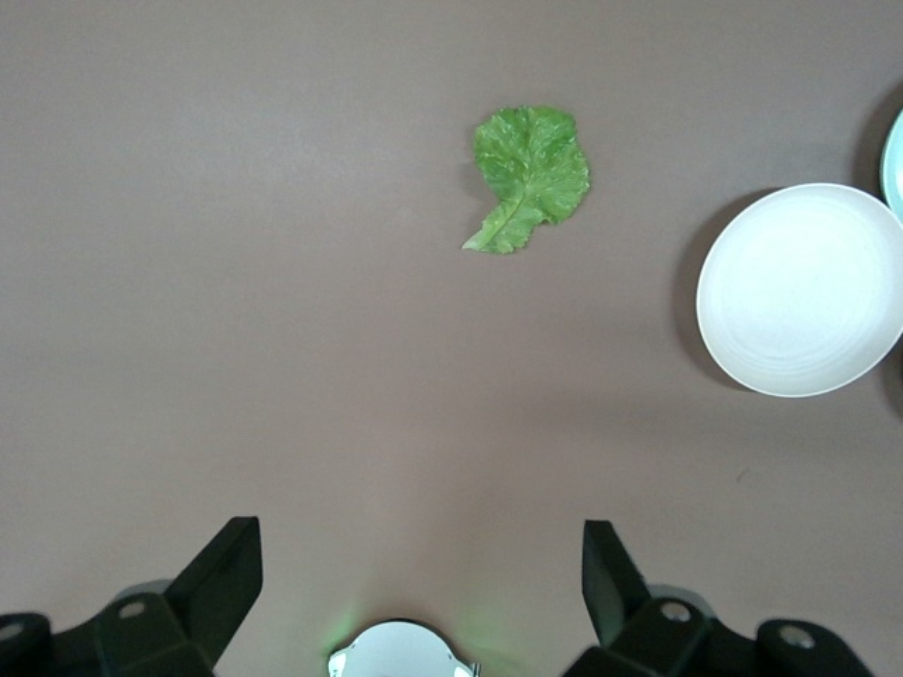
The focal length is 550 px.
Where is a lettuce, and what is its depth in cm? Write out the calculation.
Position in the image: (531, 161)
Edge pixels: (523, 246), (537, 107)
Size in pixels = sqrt((537 - 523)^2 + (246 - 107)^2) = 140 px
Physical size ≈ 14.3 cm
Distance from the camera = focal length * physical size / size in pixels = 550 * 14.3 / 140 = 56.2 cm
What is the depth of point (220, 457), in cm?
66.8
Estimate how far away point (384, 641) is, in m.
0.68
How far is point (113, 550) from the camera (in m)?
0.70
